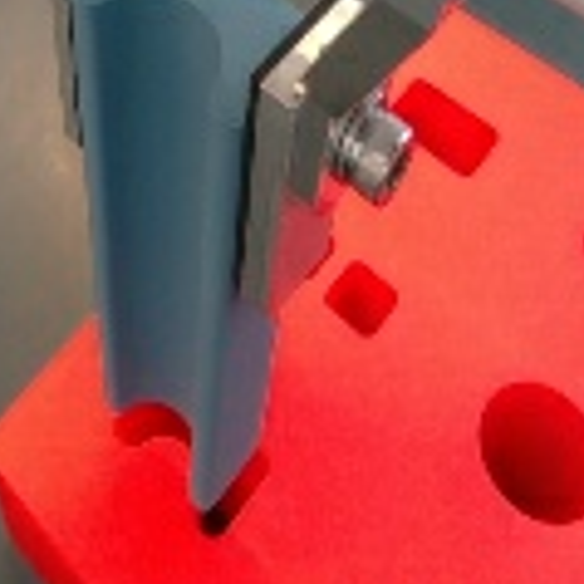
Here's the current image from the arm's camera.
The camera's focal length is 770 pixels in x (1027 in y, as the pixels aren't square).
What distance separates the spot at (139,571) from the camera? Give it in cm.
20.2
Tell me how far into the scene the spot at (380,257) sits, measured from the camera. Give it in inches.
10.3
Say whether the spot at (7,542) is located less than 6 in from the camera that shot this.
No
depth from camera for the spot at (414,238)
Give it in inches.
10.5
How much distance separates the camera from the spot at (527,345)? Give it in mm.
253
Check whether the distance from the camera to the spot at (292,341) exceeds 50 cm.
No
